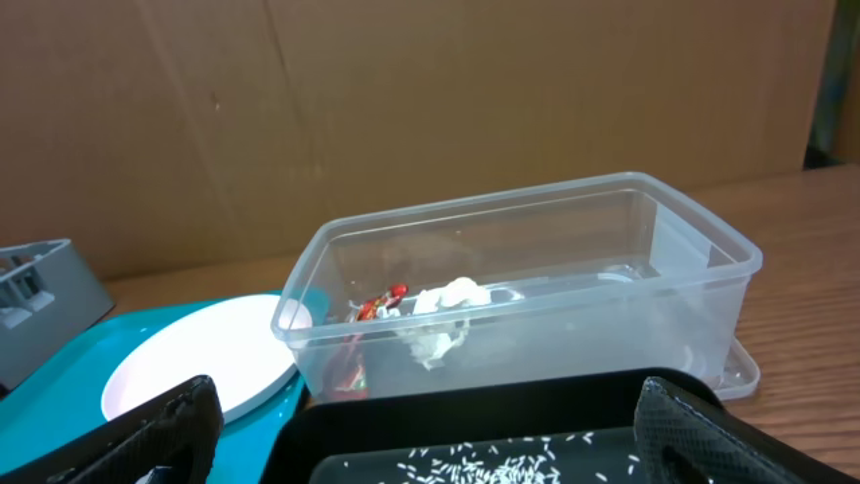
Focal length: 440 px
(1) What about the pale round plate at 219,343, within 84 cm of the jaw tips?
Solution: yes
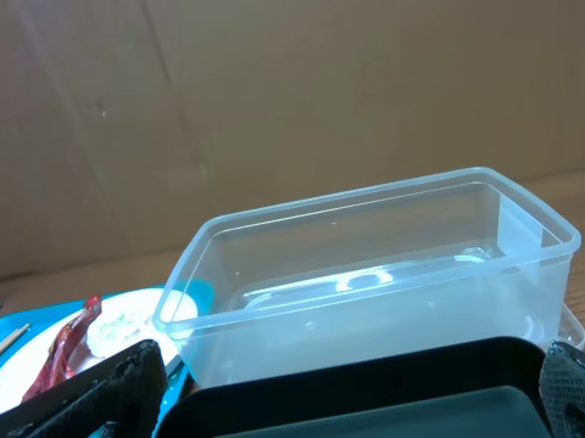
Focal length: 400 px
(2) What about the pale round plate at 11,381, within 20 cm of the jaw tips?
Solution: no
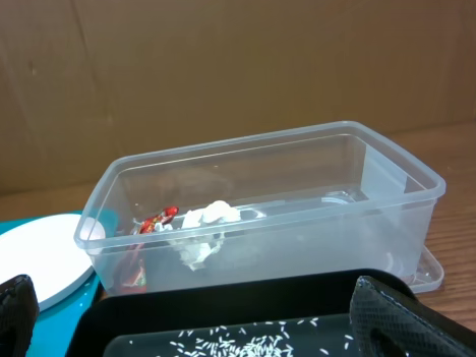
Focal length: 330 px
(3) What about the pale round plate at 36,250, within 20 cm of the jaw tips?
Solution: no
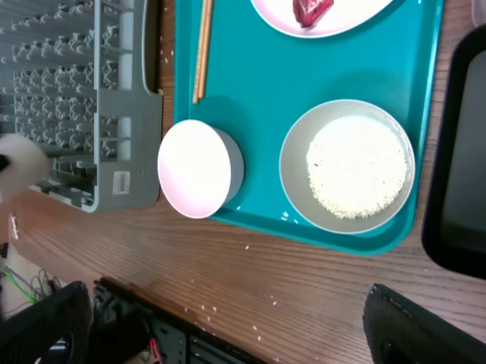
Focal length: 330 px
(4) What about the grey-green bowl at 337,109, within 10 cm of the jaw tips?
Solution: no
